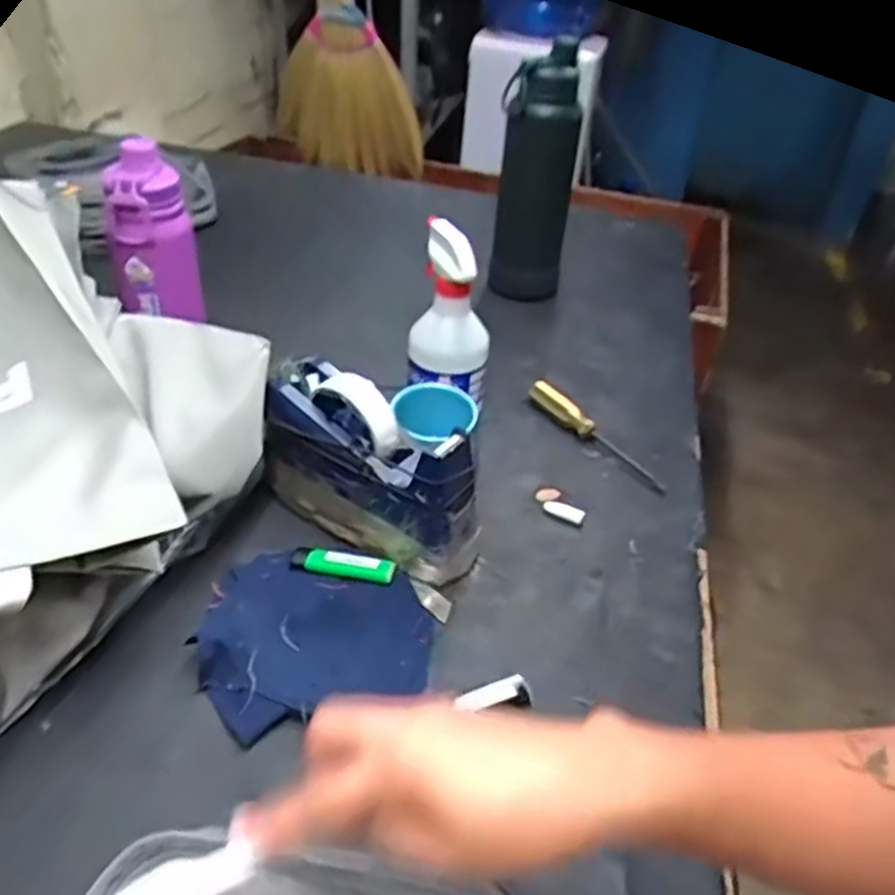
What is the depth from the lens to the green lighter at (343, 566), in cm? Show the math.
Edges: (291, 556), (395, 573)
True span parallel to the image plane: about 8.3 cm
Apparent span = sqrt((395 - 291)^2 + (573 - 556)^2) = 105 px
Focal length: about 770 px
Depth = focal length * true span / apparent span = 770 * 8.3 / 105 = 60.9 cm
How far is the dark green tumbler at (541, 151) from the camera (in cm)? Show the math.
Edges: (554, 39), (534, 301)
True span parallel to the image plane: about 32.9 cm
Apparent span = sqrt((554 - 534)^2 + (301 - 39)^2) = 263 px
Depth = focal length * true span / apparent span = 770 * 32.9 / 263 = 96.3 cm
